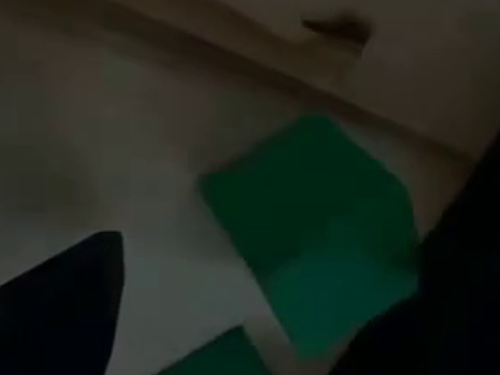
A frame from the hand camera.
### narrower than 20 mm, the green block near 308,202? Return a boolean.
false

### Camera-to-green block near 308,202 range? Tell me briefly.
Approximately 106 mm.

